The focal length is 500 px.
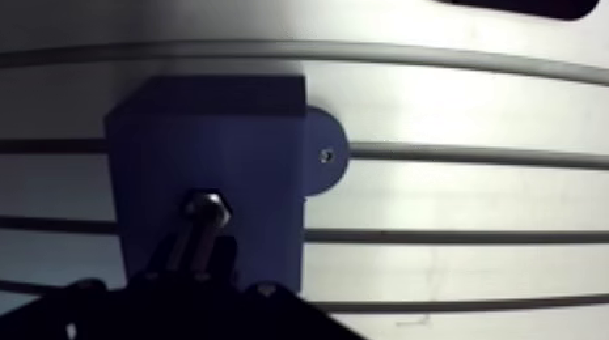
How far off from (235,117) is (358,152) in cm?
9.9

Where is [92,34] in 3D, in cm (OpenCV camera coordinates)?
(-10.4, -6.8, 22.7)

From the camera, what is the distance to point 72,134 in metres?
0.247

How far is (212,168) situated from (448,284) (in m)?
0.172

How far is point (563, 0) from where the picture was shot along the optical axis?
0.204m

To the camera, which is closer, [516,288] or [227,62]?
[227,62]

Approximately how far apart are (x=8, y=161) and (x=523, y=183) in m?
0.292

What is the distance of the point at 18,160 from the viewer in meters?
0.253

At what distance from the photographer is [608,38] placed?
0.227m

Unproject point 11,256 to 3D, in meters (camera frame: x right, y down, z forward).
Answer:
(-0.187, 0.054, 0.278)

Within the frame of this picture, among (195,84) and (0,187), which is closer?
(195,84)

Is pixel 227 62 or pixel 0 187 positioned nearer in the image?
pixel 227 62

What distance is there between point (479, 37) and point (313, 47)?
8.2cm

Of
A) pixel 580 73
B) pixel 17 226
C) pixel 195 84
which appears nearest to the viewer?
pixel 195 84

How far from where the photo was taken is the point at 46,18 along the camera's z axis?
22.3cm

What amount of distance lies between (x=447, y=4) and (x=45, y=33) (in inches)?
7.81

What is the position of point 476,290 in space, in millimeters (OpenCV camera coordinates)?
(105, 73, 287)

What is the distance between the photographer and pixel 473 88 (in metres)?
0.239

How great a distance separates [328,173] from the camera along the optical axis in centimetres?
24.1

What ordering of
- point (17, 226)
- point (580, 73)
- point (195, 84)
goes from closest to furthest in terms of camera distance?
point (195, 84)
point (580, 73)
point (17, 226)

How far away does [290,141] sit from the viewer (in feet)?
0.580

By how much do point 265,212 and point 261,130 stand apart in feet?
0.105

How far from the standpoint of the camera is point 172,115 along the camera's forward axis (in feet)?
0.568
